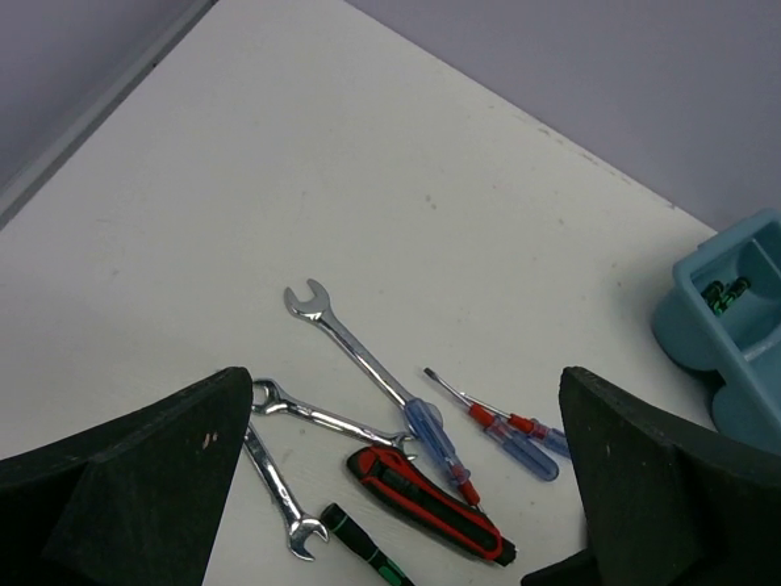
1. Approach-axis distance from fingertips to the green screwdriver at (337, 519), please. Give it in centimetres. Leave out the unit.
4.4
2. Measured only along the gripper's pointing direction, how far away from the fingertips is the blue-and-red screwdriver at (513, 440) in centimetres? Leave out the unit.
13.1
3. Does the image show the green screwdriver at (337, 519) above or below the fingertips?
below
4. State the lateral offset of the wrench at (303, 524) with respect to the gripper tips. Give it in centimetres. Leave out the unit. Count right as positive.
-8.3
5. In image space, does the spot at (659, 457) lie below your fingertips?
yes
